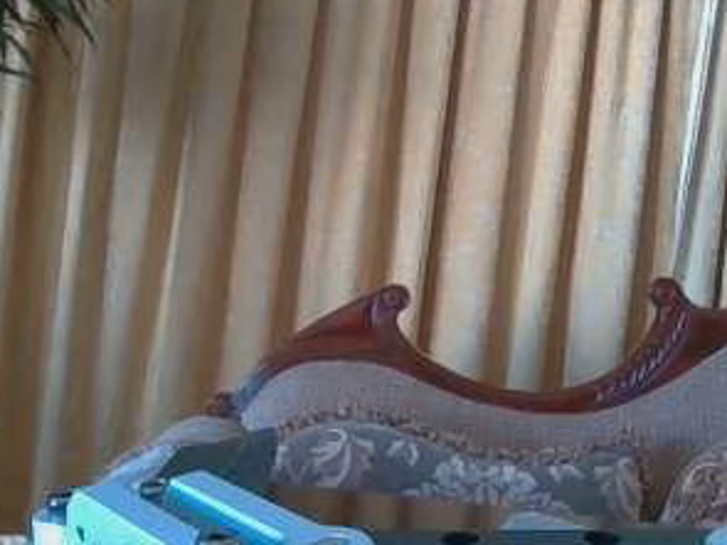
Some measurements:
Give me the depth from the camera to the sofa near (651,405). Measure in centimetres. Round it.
roughly 194 centimetres
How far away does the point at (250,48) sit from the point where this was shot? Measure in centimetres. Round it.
roughly 252 centimetres
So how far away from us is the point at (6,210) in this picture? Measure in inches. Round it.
roughly 100 inches
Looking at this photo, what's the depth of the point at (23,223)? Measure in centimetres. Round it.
roughly 257 centimetres
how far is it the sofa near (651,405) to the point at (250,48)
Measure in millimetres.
roughly 1349 millimetres
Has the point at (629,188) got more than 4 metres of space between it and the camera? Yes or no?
no
